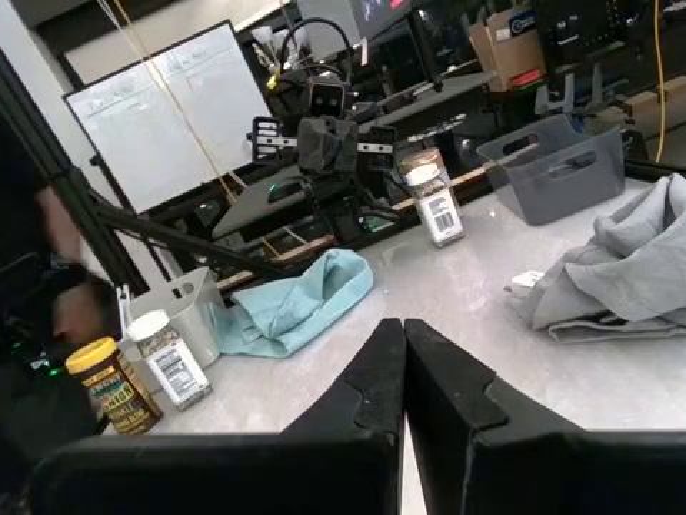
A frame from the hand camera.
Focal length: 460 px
For alignment with the grey cloth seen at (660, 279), what lateral step should the arm take? Roughly is fine.
Answer:
About 7 in right, I think.
Determine if the end effector, advanced 5 in along its pointing direction, would still be short of the grey cloth. Return a boolean.
Answer:
True
